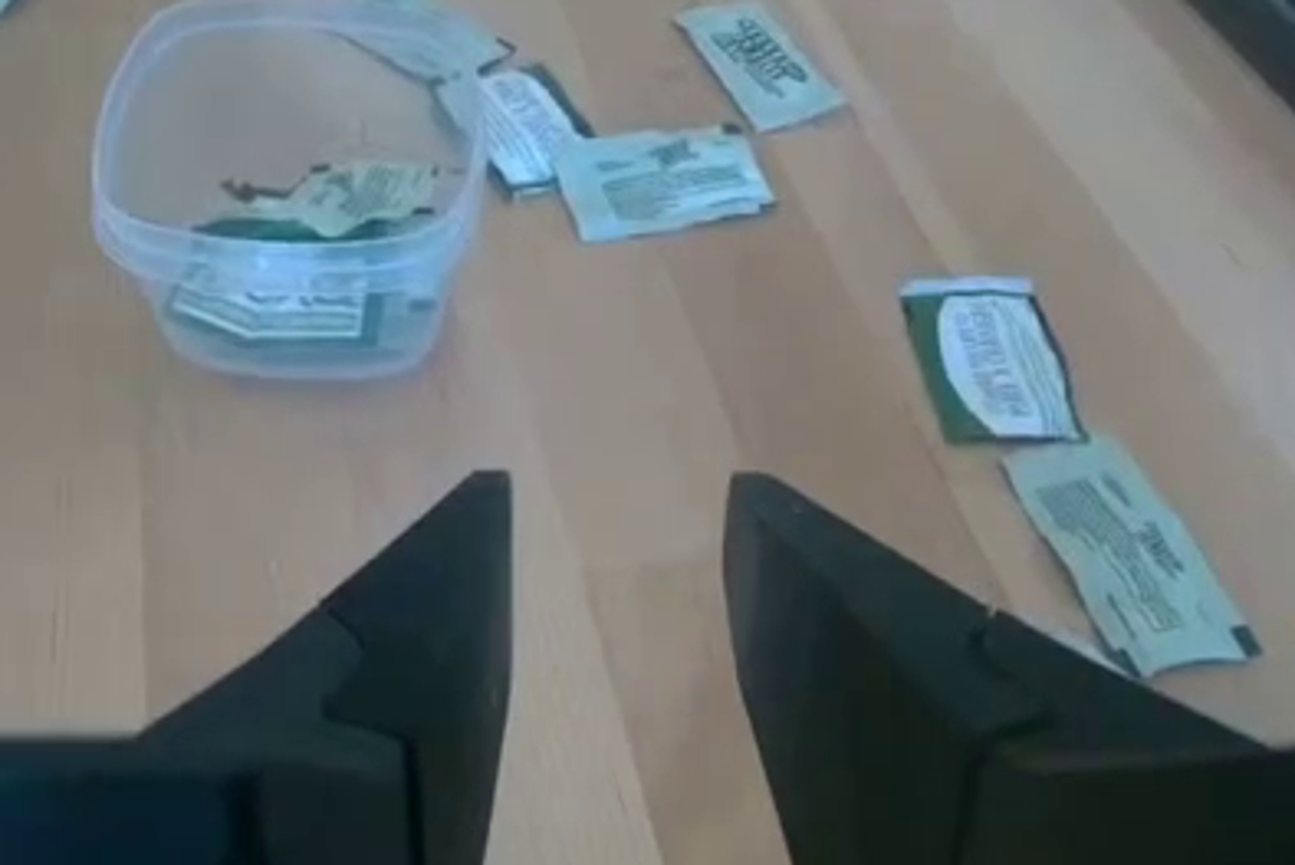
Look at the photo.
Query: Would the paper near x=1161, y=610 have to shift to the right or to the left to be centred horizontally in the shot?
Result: left
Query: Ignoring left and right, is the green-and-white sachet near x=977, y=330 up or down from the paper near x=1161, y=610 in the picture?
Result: up
